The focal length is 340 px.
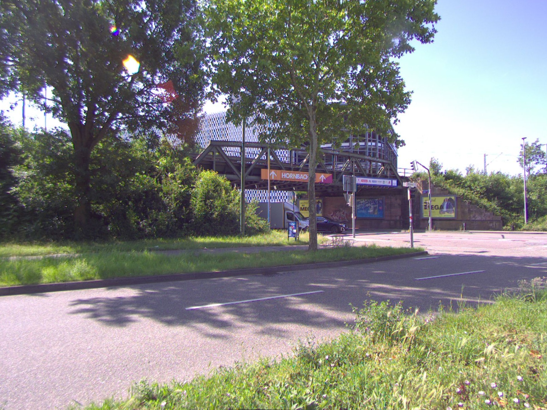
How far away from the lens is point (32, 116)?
17.7 meters

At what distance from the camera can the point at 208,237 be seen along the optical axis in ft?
65.2

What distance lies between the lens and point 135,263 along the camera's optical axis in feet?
30.2

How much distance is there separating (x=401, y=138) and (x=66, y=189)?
656 inches

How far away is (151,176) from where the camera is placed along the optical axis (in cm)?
2447

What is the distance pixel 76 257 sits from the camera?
881cm

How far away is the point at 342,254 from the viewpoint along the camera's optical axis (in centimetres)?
1209

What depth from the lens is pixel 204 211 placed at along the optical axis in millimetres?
21919

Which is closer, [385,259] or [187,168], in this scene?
[385,259]

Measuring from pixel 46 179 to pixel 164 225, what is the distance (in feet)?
21.3

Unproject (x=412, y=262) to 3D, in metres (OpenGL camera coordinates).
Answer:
(4.63, -1.86, -11.35)

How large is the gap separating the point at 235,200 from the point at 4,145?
1466 cm

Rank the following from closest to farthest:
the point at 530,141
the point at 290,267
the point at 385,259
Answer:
the point at 290,267
the point at 385,259
the point at 530,141

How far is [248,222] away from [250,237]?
3224mm

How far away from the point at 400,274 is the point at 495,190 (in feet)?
140

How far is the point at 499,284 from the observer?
7.50 meters

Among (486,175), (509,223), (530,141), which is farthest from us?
(530,141)

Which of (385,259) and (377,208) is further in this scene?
(377,208)

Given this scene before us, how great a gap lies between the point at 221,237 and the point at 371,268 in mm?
11358

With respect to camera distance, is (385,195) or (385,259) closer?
(385,259)

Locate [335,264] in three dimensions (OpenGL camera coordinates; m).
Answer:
(2.03, -1.88, -11.01)

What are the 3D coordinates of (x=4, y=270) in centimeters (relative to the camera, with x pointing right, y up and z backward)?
(-605, -143, -741)

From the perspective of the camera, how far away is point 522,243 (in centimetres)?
1938
